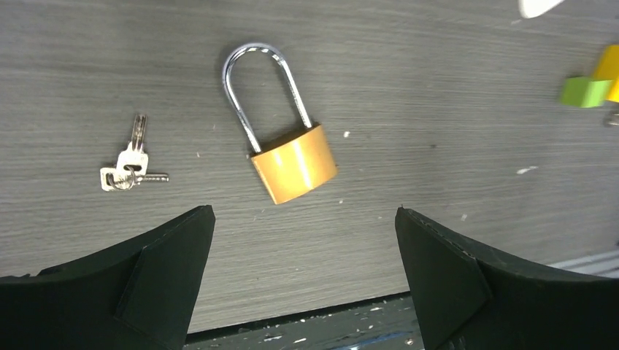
**Question:** I'm curious how wide the lock at pixel 295,165 is. Report lengths in cm.
**Answer:** 4.6 cm

**Question:** How long is the lock at pixel 295,165 at its longest point in cm?
**Answer:** 11.1 cm

**Question:** Could you estimate how far the key at pixel 132,157 is from the camera in cm?
**Answer:** 20.6 cm

**Question:** Say the depth of the lock at pixel 295,165. Report lengths in cm.
**Answer:** 22.9 cm

